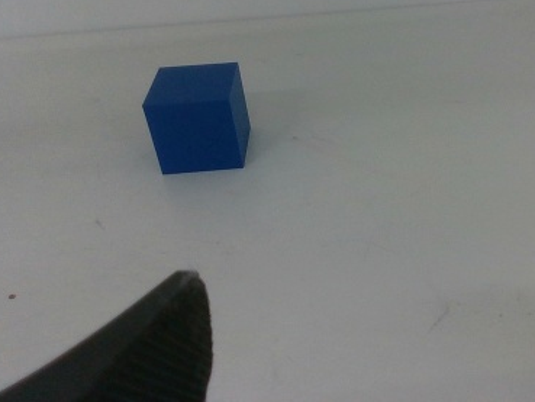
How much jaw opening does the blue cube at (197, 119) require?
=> Approx. 6.1cm
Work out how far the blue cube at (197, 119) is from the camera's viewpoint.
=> Approx. 39.3cm
